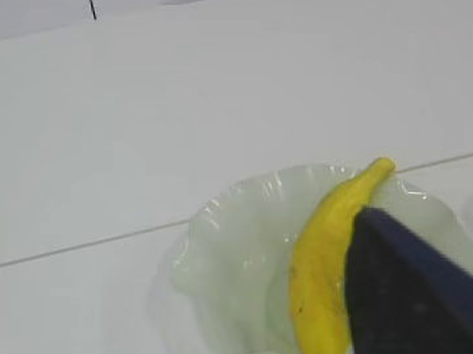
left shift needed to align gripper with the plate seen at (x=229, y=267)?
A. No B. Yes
A

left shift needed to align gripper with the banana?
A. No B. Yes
A

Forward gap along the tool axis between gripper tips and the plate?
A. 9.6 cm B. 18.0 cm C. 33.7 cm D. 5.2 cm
C

